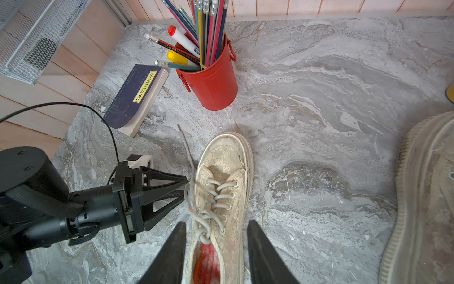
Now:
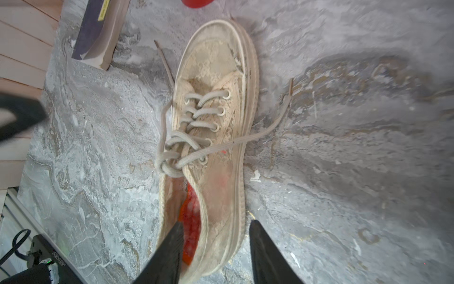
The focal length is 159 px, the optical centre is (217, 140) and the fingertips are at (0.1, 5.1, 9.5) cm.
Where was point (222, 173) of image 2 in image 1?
[233, 240]
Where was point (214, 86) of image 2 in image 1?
[227, 177]
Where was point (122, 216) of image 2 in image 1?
[131, 271]
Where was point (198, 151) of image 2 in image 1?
[220, 225]
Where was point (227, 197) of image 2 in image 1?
[235, 258]
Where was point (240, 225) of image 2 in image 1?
[240, 279]
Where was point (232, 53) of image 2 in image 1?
[239, 157]
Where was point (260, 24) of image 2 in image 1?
[254, 132]
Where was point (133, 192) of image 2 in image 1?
[146, 247]
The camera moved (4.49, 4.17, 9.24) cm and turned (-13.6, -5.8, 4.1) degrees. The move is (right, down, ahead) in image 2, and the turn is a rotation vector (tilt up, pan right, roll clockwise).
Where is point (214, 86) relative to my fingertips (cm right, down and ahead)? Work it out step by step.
Same point in image 1: (227, 177)
Lens distortion: small, but non-square pixels can throw off triangulation
Depth by eye ~ 17.6 cm
Right of the camera ~ -0.4 cm
Down from the camera ~ -5.5 cm
Offset = (right, down, depth) - fingertips = (-0.4, -5.5, 17.6) - (0.1, 5.1, 9.5) = (-0.5, -10.6, 8.1) cm
Between the fingers? no
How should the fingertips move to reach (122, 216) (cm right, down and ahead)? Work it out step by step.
Same point in image 1: (131, 271)
Lens distortion: small
Without the rotation = (131, 271) rotated by (13.6, 5.8, -4.1) degrees = (168, 217)
Parallax in x = 168 - 122 = 46 px
Pixels from centre = 168 - 217 = -49 px
Depth = (focal length * move right - pixels from centre * move ahead) / parallax = (159 * 4.49 - (-49) * 9.24) / 46 = (713.91 - (-452.76)) / 46 = 1166.67 / 46 = 25.4 cm
Right of the camera ~ -15.3 cm
Down from the camera ~ 11.5 cm
Offset = (right, down, depth) - fingertips = (-15.3, 11.5, 25.4) - (0.1, 5.1, 9.5) = (-15.4, 6.4, 15.9) cm
Between the fingers? no
